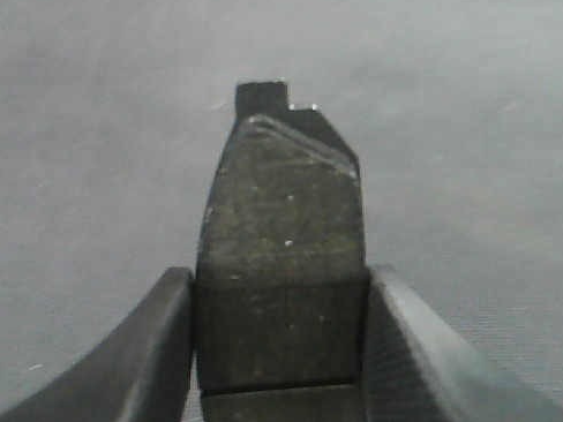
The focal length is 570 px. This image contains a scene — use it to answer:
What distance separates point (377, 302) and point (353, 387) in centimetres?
3.4

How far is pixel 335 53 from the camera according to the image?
55.4 cm

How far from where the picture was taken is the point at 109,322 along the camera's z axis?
0.358 m

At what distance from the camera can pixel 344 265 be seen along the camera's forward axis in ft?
0.394

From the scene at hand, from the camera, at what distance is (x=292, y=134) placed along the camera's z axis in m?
0.126

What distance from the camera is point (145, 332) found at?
90 mm

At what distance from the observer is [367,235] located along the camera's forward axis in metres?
0.414

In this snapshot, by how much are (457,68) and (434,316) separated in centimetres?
50.5

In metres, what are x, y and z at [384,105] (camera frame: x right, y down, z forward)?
(0.094, -0.096, 0.509)

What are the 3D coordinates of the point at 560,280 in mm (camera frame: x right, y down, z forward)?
(194, 48, 403)

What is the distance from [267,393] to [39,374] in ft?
0.819

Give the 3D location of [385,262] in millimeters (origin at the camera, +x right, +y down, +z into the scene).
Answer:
(73, 36, 402)

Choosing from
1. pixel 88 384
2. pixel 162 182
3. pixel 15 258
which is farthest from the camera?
pixel 162 182

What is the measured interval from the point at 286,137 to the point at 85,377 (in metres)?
0.067

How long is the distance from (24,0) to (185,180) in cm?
30.5

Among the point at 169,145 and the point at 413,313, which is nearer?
the point at 413,313

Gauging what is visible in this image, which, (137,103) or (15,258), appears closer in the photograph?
(15,258)

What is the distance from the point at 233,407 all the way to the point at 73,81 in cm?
43.4

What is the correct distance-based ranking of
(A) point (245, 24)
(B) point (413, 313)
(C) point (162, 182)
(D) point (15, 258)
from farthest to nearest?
(A) point (245, 24) → (C) point (162, 182) → (D) point (15, 258) → (B) point (413, 313)

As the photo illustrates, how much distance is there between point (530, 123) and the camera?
1.664 feet

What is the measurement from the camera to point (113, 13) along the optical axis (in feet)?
1.863

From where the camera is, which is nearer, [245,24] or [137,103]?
[137,103]

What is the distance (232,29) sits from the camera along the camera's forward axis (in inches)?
22.35
